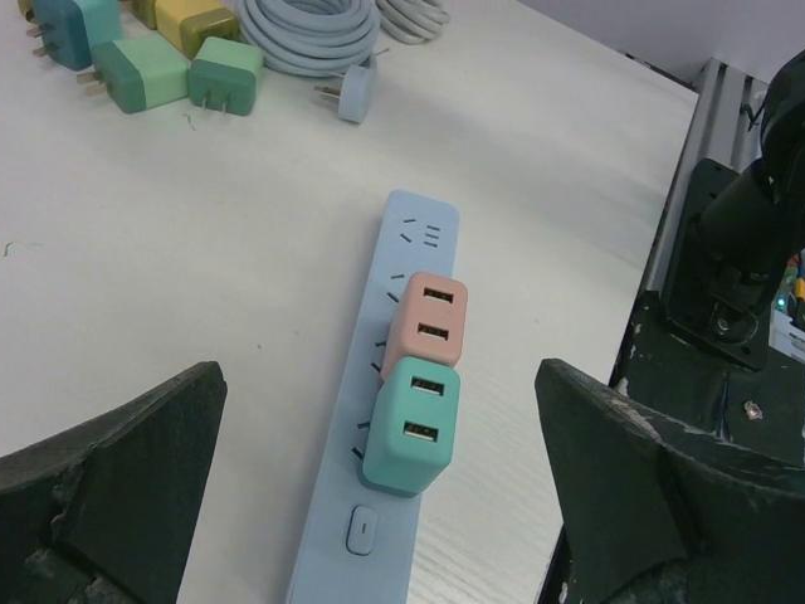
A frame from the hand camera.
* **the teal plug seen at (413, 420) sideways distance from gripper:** 1.1 centimeters to the right
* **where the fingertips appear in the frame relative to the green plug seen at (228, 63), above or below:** below
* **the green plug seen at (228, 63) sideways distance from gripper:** 9.8 centimeters to the left
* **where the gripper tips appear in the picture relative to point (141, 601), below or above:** above
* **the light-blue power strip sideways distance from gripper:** 1.6 centimeters to the left
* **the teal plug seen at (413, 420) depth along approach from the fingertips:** 0.9 centimeters
